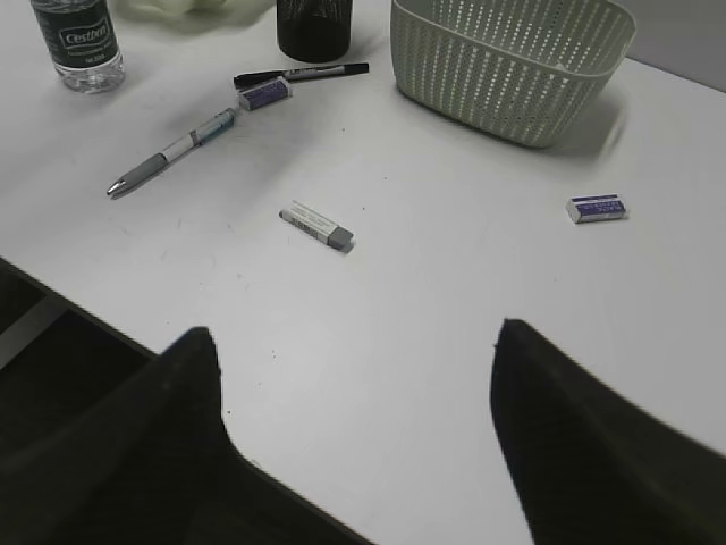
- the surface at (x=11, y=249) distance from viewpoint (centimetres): 39.7
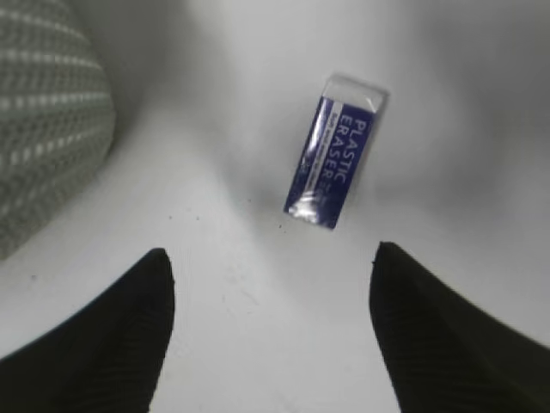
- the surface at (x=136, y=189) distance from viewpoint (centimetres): 15.8
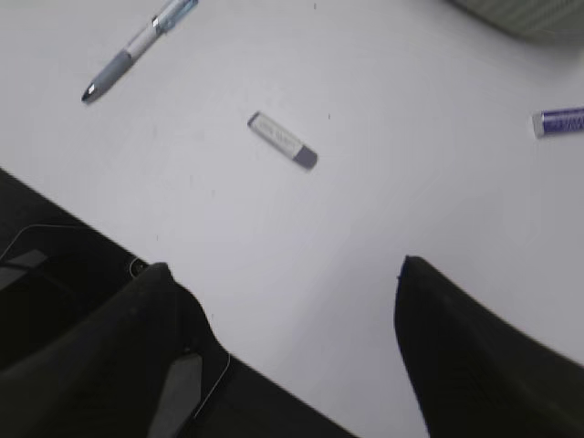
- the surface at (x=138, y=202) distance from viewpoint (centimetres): 35.7
